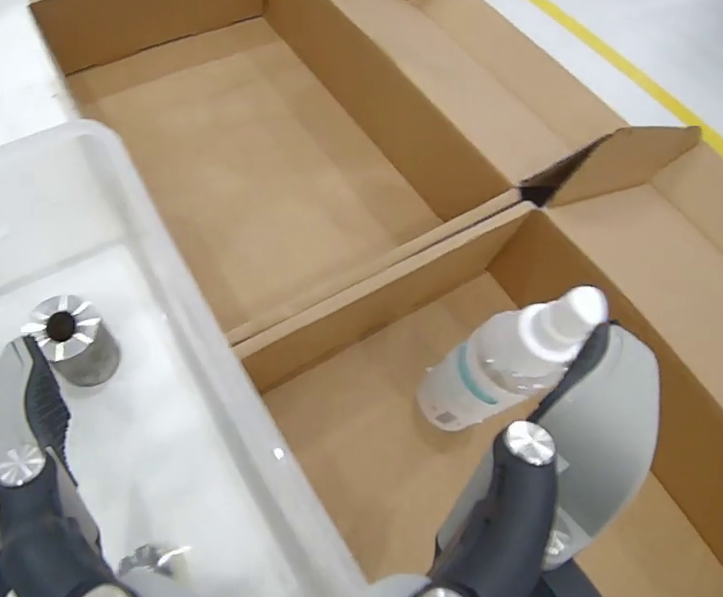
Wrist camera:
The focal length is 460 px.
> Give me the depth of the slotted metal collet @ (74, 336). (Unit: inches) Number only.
8.7
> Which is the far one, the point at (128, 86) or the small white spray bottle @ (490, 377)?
point at (128, 86)
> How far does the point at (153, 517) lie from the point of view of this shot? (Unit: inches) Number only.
9.3
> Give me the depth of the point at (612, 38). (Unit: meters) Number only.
1.749
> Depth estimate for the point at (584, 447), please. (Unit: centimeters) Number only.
8.9
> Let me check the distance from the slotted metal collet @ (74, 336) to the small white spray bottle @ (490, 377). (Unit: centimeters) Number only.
20.9
